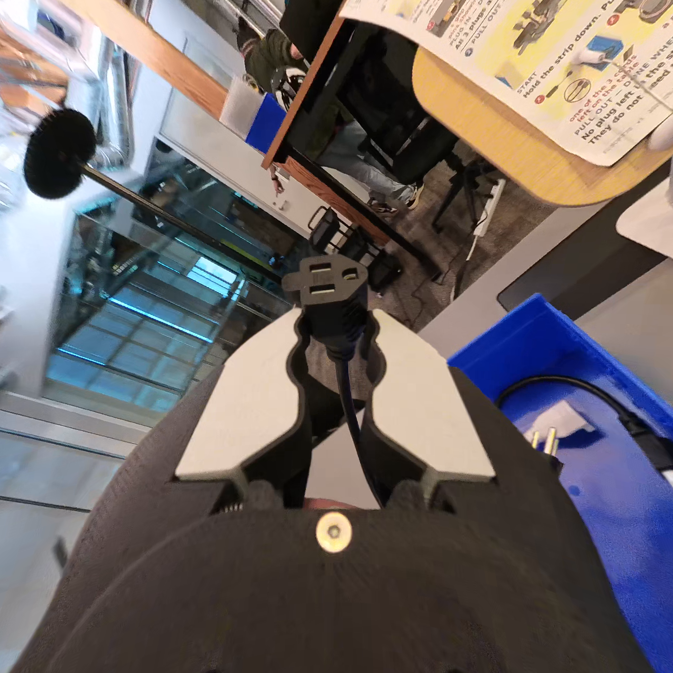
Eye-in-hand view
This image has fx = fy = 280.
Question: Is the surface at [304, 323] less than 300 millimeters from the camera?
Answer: Yes.

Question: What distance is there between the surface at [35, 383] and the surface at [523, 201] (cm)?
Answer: 544.6 centimeters.

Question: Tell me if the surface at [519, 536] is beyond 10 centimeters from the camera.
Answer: No.

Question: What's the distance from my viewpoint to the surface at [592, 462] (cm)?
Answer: 28.1 centimeters.

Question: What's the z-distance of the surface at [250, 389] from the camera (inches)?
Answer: 3.3 inches.

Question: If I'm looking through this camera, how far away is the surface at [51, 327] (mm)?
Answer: 3119 millimeters.

